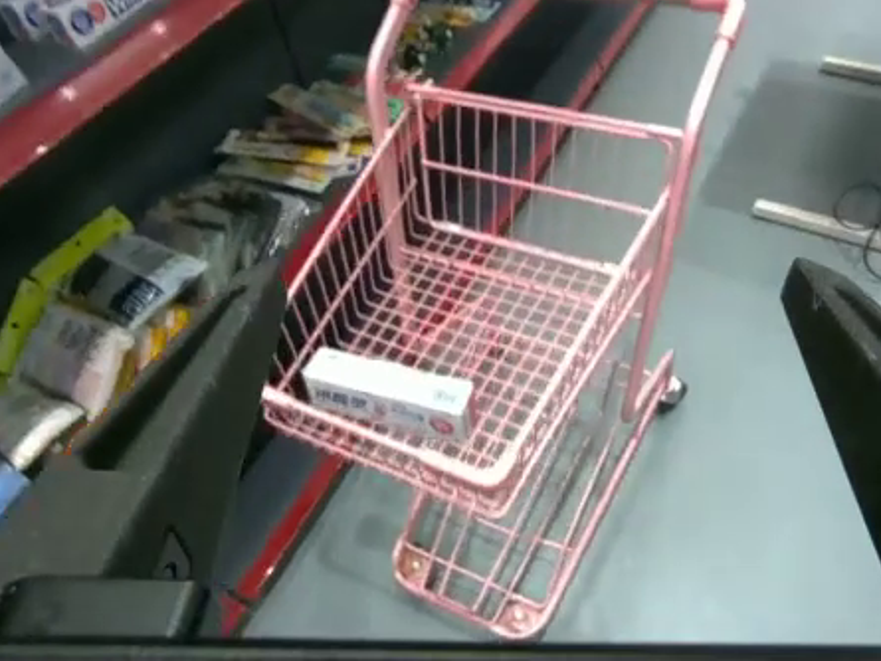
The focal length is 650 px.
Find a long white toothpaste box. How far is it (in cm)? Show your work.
Pixel: (371, 390)
Edge pixels: (304, 375), (470, 413)
Span in pixels = sqrt((470 - 304)^2 + (413 - 375)^2) = 170 px
Real span: about 18.7 cm
Distance from the camera = focal length * real span / span in pixels = 650 * 18.7 / 170 = 71.5 cm
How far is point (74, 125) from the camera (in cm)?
70.9
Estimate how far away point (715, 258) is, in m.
1.563
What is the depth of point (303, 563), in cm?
128.5
